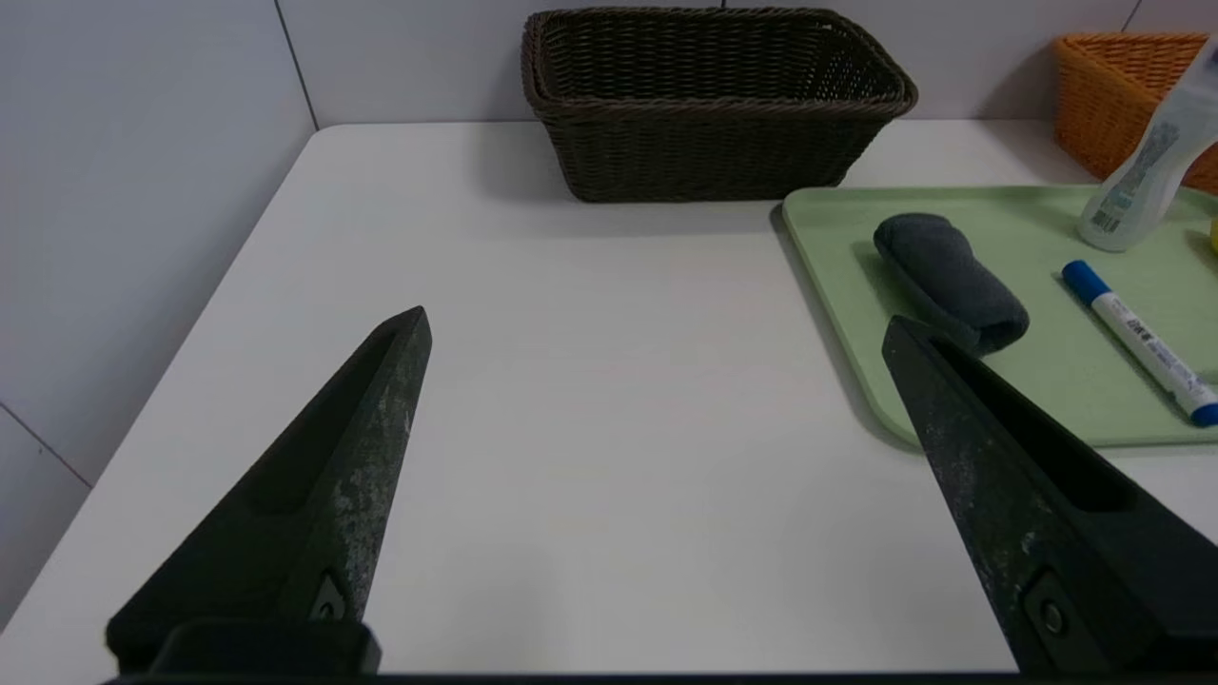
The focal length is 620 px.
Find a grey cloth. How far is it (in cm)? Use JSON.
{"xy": [971, 307], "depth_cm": 35.9}
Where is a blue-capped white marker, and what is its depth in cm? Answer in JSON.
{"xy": [1173, 374], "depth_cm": 36.1}
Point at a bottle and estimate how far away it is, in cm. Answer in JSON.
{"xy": [1127, 207], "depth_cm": 44.8}
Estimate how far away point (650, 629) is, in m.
0.266
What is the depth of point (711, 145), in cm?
46.0
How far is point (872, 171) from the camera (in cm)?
56.0
